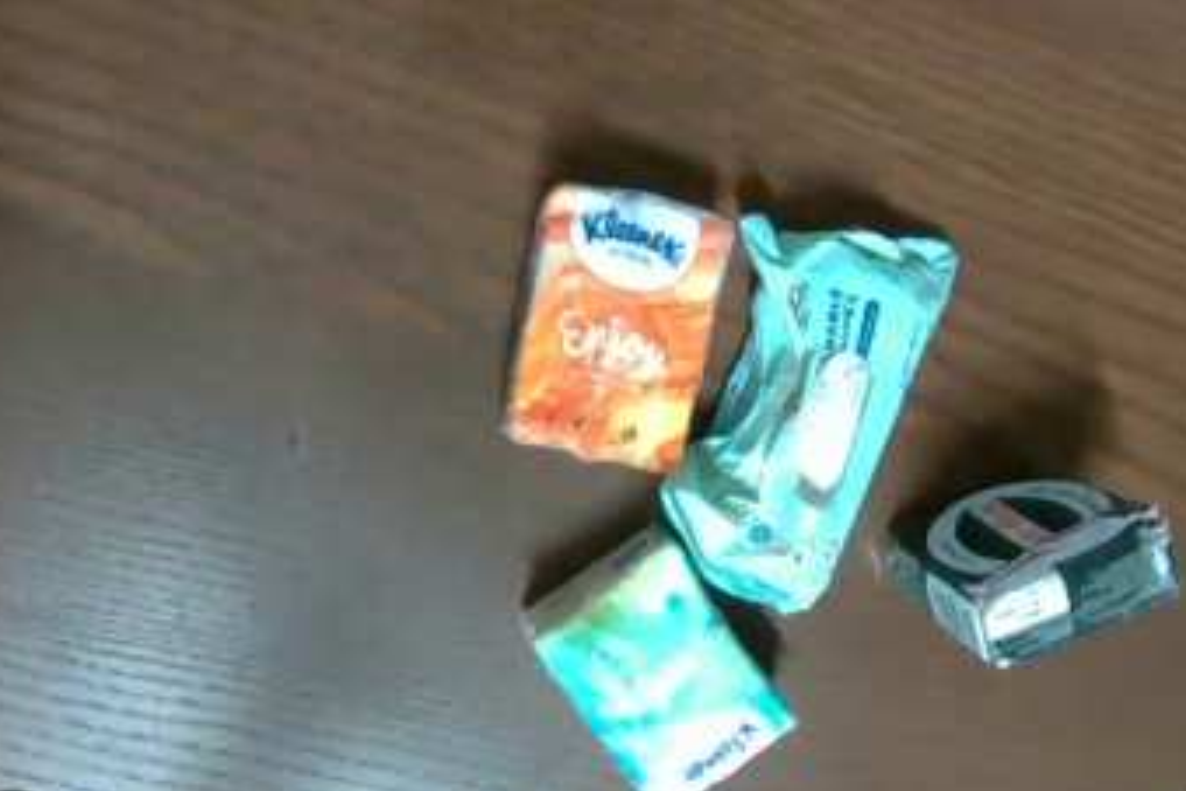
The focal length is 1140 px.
<question>Is the orange packet near (634,250) more than 25 millimeters in width?
[a] Yes [b] No</question>
<answer>a</answer>
<question>how big is the orange packet near (634,250) lengthwise
[a] 75 millimeters [b] 39 millimeters [c] 146 millimeters [d] 282 millimeters</question>
<answer>a</answer>
<question>Give an estimate of the distance between the teal packet near (767,488) and the orange packet near (634,250).
[a] 45 millimeters [b] 78 millimeters</question>
<answer>b</answer>
